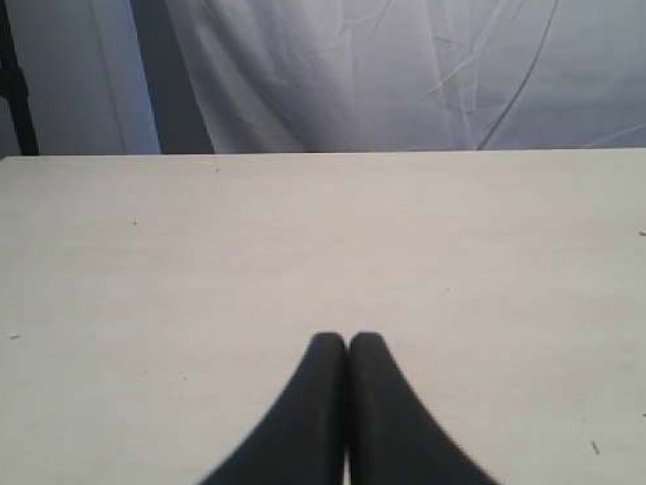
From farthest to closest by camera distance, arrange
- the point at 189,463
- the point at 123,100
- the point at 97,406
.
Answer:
1. the point at 123,100
2. the point at 97,406
3. the point at 189,463

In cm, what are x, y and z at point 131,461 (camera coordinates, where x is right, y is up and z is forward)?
(-10.0, -11.3, 34.6)

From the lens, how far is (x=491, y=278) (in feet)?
1.53

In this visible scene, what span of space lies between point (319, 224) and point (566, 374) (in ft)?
0.79

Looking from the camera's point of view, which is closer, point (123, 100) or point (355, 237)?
point (355, 237)

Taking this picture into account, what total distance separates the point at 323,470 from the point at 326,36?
0.74 m

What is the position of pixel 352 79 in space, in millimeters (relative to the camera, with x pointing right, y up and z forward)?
(37, 203, 783)

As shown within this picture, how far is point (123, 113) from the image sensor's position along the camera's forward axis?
0.92 m

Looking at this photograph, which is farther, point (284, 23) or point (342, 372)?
point (284, 23)

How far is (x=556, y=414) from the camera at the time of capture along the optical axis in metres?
0.35

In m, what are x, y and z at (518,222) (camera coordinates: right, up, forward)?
(0.165, 0.017, 0.534)

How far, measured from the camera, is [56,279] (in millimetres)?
497

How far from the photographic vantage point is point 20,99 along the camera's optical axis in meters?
0.76

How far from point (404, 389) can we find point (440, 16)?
2.329 feet

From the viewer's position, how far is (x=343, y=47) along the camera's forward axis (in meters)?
0.77

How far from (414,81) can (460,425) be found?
52.0 centimetres

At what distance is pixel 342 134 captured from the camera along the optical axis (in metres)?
0.82

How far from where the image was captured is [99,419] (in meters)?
0.37

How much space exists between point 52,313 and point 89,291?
3.1 cm

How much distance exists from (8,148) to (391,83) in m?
0.59

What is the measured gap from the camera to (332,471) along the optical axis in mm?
76

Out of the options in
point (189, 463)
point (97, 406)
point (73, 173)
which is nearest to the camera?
point (189, 463)
